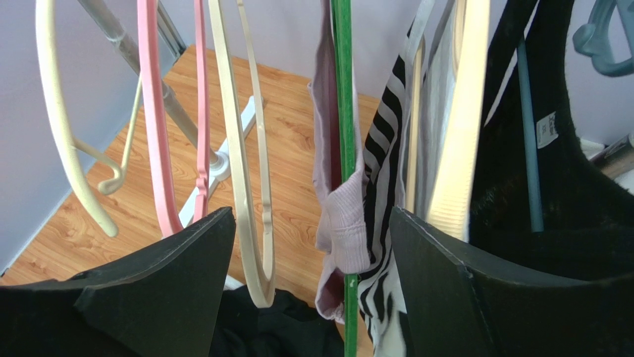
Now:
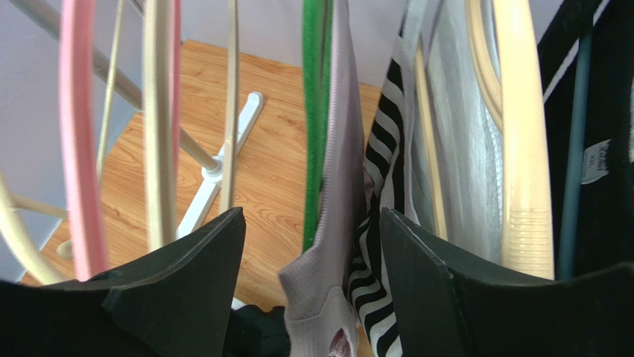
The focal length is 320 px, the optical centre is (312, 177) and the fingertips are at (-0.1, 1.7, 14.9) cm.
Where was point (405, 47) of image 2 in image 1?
[409, 46]
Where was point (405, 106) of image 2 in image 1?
[405, 98]
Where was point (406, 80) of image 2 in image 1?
[408, 74]
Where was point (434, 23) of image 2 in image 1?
[440, 28]
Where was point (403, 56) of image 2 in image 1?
[407, 54]
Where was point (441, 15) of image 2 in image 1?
[447, 22]
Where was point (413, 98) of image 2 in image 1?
[412, 90]
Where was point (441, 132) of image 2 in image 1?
[429, 116]
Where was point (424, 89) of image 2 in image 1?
[420, 83]
